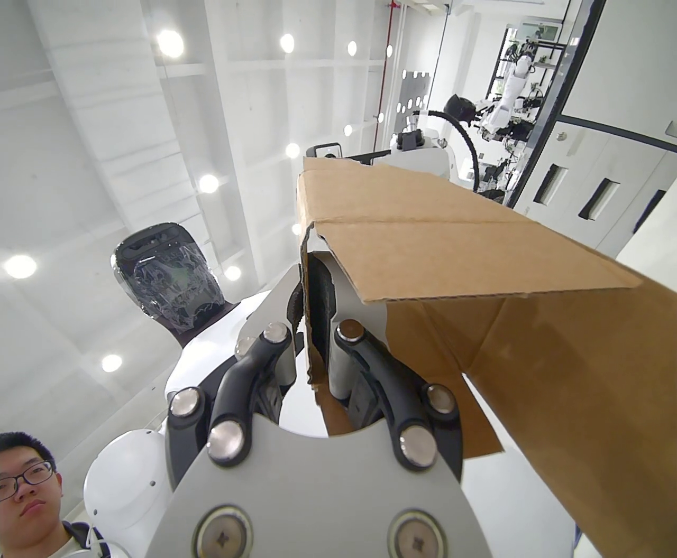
Given the surface at column 226, row 277 and the surface at column 148, row 378, the farther one from the lens is the surface at column 226, row 277.
The estimated depth of the surface at column 272, row 209 from the camera is 5.09 m.
Looking at the surface at column 242, row 13 and the surface at column 548, row 209, what sits nearer the lens is the surface at column 548, row 209.
In this image, the depth of the surface at column 64, row 443 is roughly 3.03 m.
The surface at column 527, row 533 has a depth from the camera of 0.29 m.
The direct distance between the surface at column 148, row 378 and the surface at column 226, row 277 works out to 1.95 m.
